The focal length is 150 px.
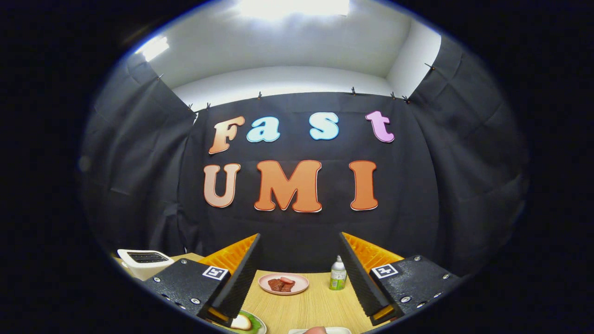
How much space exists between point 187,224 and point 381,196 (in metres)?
1.294

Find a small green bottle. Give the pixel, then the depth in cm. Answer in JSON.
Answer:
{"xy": [338, 273], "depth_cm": 37.2}

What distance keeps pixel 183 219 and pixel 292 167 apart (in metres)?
0.918

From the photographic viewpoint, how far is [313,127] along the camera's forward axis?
0.890m

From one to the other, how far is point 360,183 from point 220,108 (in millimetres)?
1293

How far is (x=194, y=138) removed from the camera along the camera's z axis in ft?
3.307

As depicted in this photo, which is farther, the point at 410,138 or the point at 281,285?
the point at 410,138

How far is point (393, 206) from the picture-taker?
68.8 cm

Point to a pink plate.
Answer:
(297, 288)

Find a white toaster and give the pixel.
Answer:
[144, 260]

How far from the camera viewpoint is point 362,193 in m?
0.736

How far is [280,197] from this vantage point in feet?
2.561

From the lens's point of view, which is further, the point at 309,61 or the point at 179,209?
the point at 309,61

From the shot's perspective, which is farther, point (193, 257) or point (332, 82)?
point (332, 82)

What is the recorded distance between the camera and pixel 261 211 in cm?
77.5

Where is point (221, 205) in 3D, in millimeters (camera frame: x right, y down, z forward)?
(-491, 230, 827)

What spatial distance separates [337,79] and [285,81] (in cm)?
55.6

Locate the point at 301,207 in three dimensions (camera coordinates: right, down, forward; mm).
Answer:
(0, 199, 749)

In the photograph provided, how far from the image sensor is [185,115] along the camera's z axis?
3.305ft

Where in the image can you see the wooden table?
(306, 308)

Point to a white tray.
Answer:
(336,330)

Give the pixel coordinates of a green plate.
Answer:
(255, 324)

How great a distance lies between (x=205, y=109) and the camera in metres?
1.114
